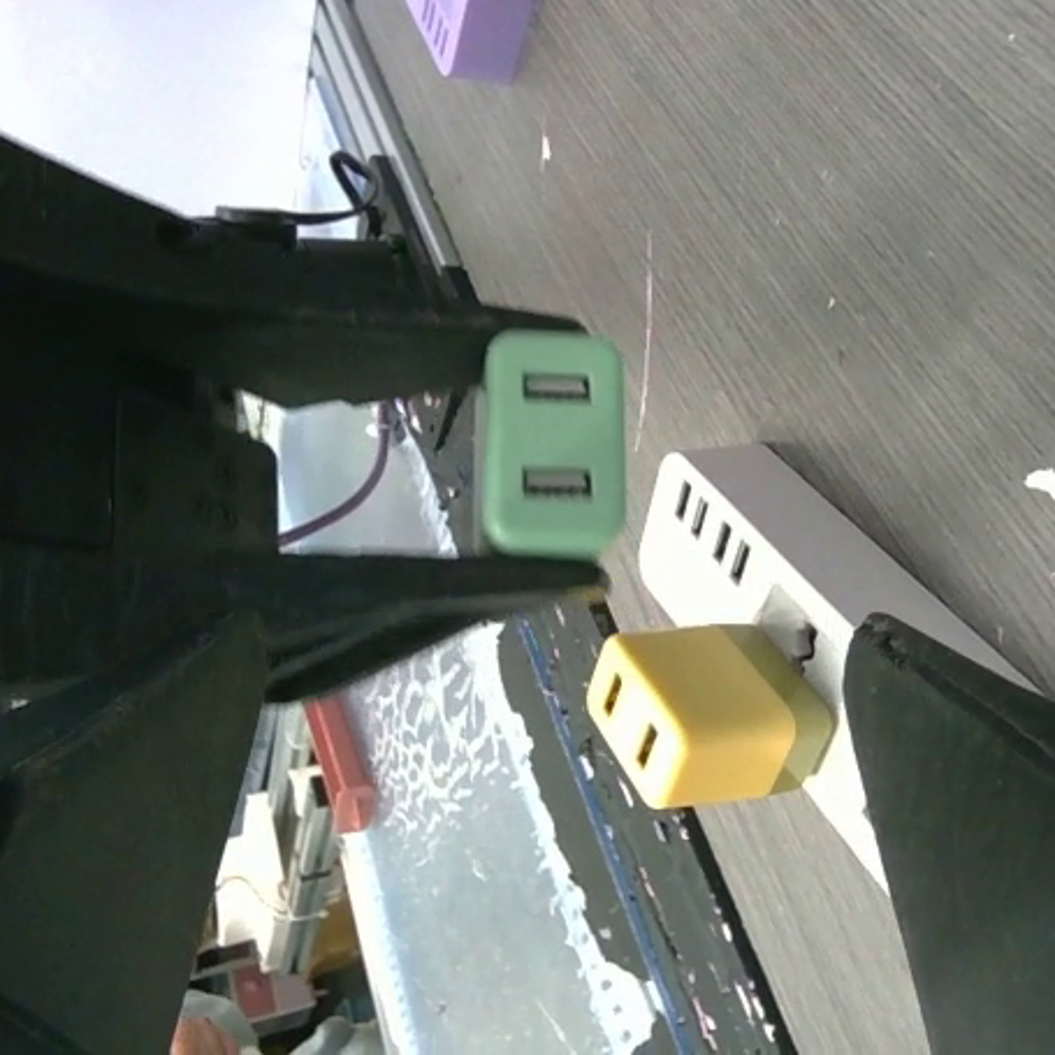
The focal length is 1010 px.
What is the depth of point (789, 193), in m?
0.285
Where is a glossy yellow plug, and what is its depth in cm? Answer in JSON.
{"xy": [708, 715], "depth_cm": 22.6}
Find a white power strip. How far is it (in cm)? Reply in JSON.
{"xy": [733, 546], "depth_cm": 27.1}
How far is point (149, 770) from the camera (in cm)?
11.0
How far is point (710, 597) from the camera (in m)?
0.284
